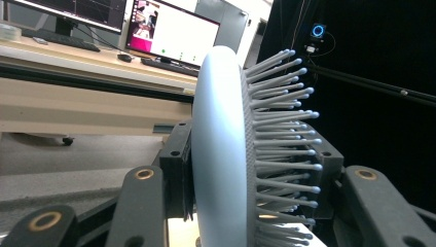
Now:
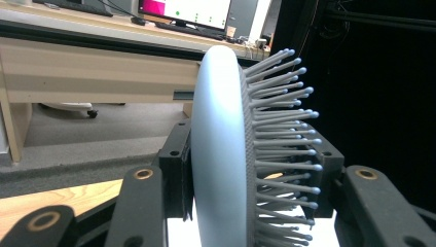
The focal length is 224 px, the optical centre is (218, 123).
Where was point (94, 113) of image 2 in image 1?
[69, 141]
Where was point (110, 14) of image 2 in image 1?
[98, 50]
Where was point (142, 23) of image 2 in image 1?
[128, 60]
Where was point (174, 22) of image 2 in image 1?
[159, 58]
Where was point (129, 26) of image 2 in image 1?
[115, 63]
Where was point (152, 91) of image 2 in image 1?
[132, 123]
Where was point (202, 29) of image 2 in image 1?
[185, 67]
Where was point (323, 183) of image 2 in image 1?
on the gripper
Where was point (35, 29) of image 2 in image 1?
[21, 68]
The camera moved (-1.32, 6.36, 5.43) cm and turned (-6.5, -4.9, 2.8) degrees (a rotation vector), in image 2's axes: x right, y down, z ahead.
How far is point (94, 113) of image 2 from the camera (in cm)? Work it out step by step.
In image 1: (69, 141)
Lens distortion: small
Corrected for the turn = (69, 141) rotated by (6.5, 4.9, -2.8) degrees = (96, 122)
Disparity in y = 122 - 113 = 9 px, too small to triangulate
Depth: about 163.5 cm
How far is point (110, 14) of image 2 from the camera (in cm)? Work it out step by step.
In image 1: (98, 50)
Lens distortion: small
Corrected for the turn = (98, 50) rotated by (6.5, 4.9, -2.8) degrees = (113, 30)
Disparity in y = 30 - 14 = 16 px
Pixels from centre = 30 - 123 = -93 px
Depth = (focal length * move down - pixels from centre * move ahead) / disparity = (224 * 6.36 - (-93) * 5.43) / 16 = (1424.64 - (-504.99)) / 16 = 1929.63 / 16 = 120.6 cm
